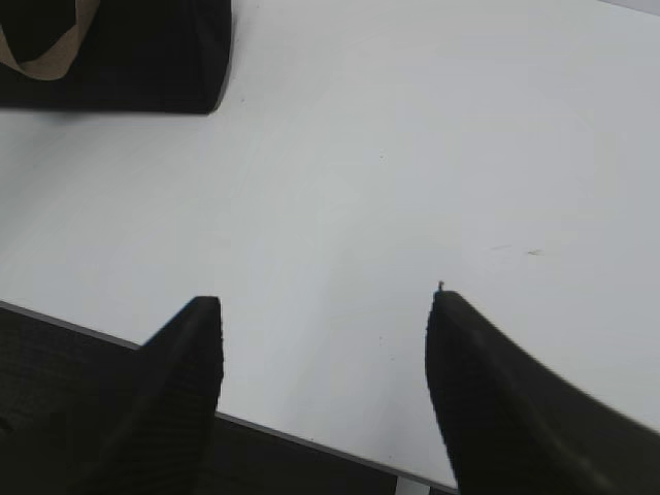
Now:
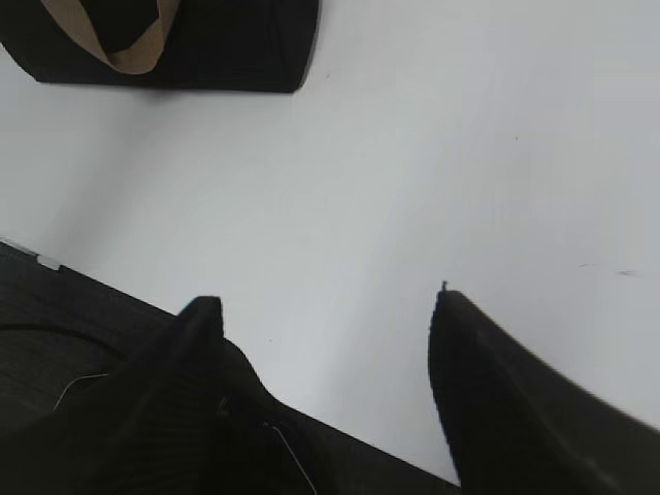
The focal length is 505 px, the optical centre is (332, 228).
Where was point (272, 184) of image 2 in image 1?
[190, 192]
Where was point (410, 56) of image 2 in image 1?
[319, 87]
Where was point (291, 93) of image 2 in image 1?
[207, 114]
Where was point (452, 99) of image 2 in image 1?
[360, 119]
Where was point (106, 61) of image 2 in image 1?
[16, 67]
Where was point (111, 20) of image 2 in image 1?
[26, 28]
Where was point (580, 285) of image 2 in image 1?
[494, 265]
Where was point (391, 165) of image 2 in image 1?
[309, 172]
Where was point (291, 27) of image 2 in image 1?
[208, 45]
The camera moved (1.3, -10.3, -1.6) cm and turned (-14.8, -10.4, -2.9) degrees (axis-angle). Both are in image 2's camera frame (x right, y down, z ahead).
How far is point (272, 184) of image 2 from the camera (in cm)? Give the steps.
Match in image 1: (190, 192)
Lens distortion: small
Corrected for the turn = (190, 192) rotated by (14.8, 10.4, 2.9) degrees = (286, 54)
Disparity in y = 54 - 184 = -130 px
Pixels from centre = 54 - 228 = -174 px
Depth = (focal length · move down - pixels from centre · move ahead) / disparity = (505 · (-10.3) - (-174) · (-1.6)) / (-130) = (-5201.5 - 278.4) / (-130) = -5479.9 / (-130) = 42.2 cm
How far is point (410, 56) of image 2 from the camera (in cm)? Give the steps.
Match in image 1: (319, 87)
Lens distortion: small
Corrected for the turn = (319, 87) rotated by (14.8, 10.4, 2.9) degrees = (428, -70)
Disparity in y = -70 - 56 = -126 px
Pixels from centre = -70 - 228 = -298 px
Depth = (focal length · move down - pixels from centre · move ahead) / disparity = (505 · (-10.3) - (-298) · (-1.6)) / (-126) = (-5201.5 - 476.8) / (-126) = -5678.3 / (-126) = 45.1 cm
